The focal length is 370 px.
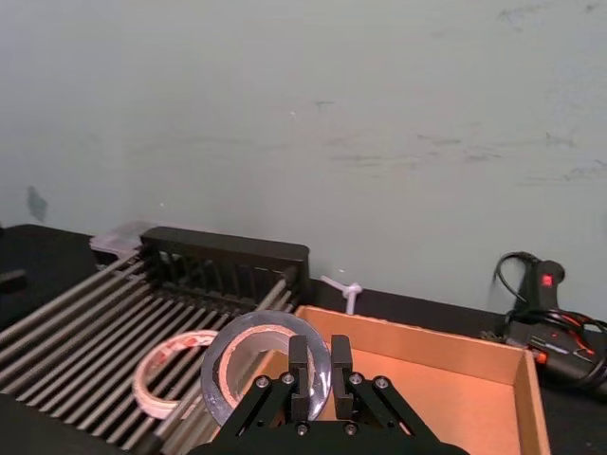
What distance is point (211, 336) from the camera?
366mm

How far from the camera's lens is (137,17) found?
1.510ft

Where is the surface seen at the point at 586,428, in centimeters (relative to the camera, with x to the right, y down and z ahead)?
(20.8, 14.5, 27.4)

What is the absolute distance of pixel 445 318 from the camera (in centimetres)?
39.9

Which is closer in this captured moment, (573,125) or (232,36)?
(573,125)

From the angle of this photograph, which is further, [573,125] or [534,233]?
[534,233]

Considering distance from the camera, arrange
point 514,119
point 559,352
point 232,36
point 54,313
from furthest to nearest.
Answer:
point 232,36
point 54,313
point 514,119
point 559,352

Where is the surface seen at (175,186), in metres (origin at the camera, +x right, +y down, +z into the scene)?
(-0.191, -0.069, 0.548)

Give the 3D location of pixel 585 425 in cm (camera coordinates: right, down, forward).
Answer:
(20.9, 14.4, 27.7)

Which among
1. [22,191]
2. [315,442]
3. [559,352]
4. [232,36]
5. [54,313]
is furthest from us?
[22,191]

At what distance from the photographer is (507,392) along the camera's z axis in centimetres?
30.7

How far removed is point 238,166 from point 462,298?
0.314 m

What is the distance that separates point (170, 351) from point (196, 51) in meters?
0.340

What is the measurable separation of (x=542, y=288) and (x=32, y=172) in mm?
848

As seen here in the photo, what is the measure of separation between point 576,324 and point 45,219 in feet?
2.927

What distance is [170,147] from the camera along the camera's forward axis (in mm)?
522

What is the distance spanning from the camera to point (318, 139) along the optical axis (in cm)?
41.7

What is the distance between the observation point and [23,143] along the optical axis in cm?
68.8

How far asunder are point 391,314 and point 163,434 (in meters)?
0.269

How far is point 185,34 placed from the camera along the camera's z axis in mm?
439

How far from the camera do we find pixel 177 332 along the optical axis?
0.396m

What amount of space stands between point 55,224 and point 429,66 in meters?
0.756
